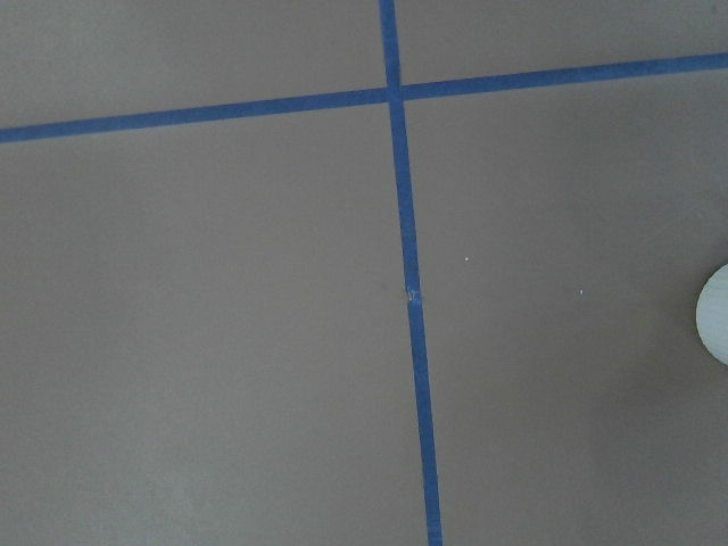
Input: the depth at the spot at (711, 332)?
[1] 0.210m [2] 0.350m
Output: 2
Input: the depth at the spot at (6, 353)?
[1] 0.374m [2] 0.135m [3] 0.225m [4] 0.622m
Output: 1
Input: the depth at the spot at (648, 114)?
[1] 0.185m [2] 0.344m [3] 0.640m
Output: 2
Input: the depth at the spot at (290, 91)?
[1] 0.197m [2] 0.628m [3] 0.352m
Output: 3
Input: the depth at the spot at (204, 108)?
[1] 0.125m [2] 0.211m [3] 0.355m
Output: 3
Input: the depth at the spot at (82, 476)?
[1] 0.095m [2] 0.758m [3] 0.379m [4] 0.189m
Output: 3
